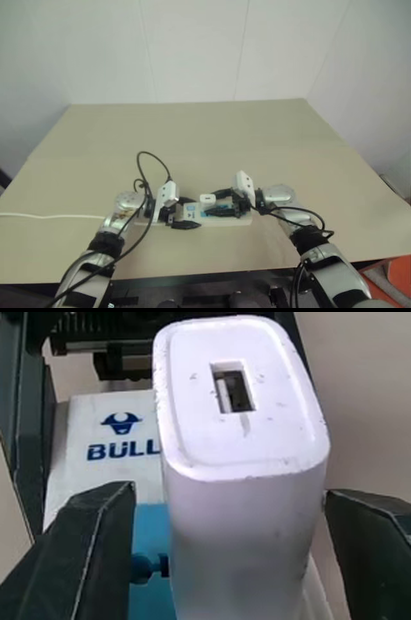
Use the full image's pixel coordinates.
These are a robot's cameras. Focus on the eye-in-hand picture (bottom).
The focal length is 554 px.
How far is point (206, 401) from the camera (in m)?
0.094
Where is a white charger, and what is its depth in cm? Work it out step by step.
Location: (241, 488)
Edges: (165, 488), (325, 473)
Span in pixels = √((325 - 165)² + (488 - 473)²) = 161 px
True span ≈ 2.5 cm
Depth = focal length · true span / span in pixels = 554 · 2.5 / 161 = 8.6 cm
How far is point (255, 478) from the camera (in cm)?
8.1
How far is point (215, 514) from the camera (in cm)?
8.5
